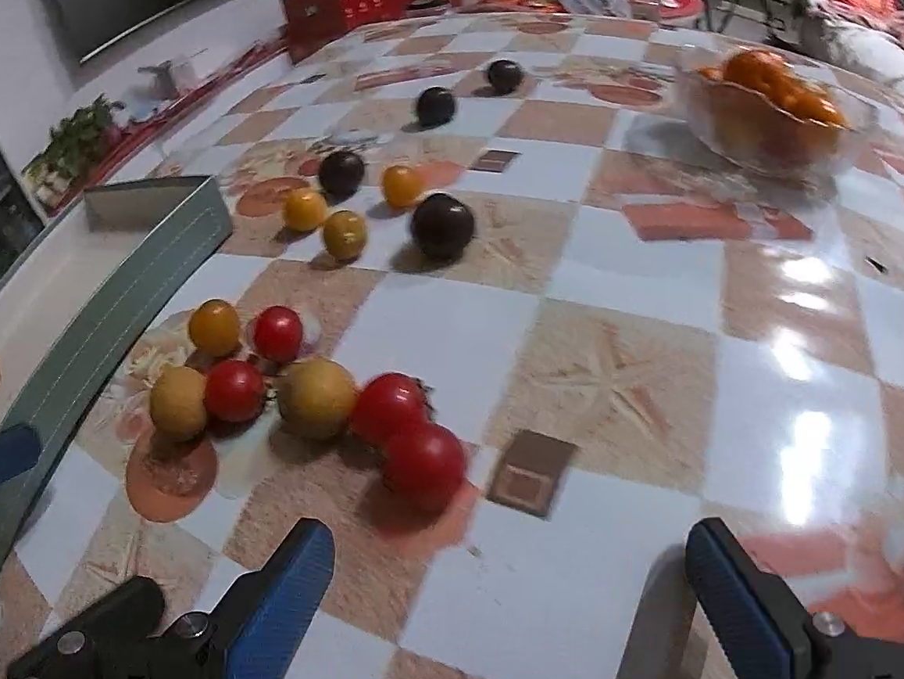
If the small brown card near (530,473) stays put and the yellow fruit near (317,392) is nudged sideways toward it, is the yellow fruit near (317,392) nudged left or right?
Answer:
right
With x increasing toward the image's left edge, which of the yellow fruit near (317,392) or the small brown card near (530,473) has the larger x?
Answer:
the yellow fruit
